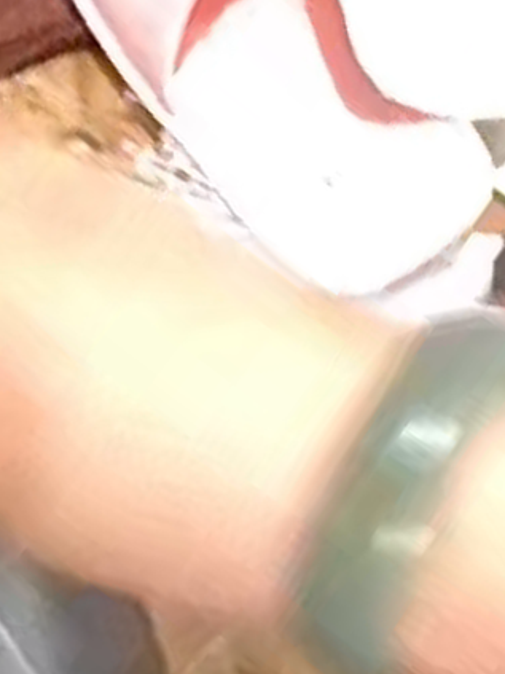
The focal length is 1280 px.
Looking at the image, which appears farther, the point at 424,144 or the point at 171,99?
the point at 171,99

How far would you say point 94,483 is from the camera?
204mm

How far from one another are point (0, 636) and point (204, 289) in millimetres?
841

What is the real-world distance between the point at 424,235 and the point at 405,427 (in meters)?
0.216

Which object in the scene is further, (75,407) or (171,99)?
(171,99)

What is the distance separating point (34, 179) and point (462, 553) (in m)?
0.091

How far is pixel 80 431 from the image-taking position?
20.2 centimetres

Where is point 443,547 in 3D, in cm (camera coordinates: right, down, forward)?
(2.8, 3.1, 19.1)

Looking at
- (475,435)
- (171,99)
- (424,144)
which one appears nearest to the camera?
(475,435)

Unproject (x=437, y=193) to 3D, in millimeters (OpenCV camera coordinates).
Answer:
(59, -46, 404)

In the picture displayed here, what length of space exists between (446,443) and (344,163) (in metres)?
0.239

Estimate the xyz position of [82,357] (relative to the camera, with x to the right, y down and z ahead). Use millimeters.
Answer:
(-26, 3, 199)

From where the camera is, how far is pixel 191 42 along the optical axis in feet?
1.496

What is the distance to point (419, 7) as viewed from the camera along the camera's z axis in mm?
426

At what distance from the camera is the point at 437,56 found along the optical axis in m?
0.421

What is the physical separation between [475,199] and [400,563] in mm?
227

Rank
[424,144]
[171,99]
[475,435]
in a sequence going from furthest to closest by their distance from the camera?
1. [171,99]
2. [424,144]
3. [475,435]

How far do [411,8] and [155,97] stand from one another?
99 millimetres

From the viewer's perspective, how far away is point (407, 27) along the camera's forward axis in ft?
1.381

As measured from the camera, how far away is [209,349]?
198 millimetres

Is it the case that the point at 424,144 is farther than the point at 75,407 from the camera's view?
Yes

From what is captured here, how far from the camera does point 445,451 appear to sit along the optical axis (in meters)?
0.191

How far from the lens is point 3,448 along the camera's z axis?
0.672ft
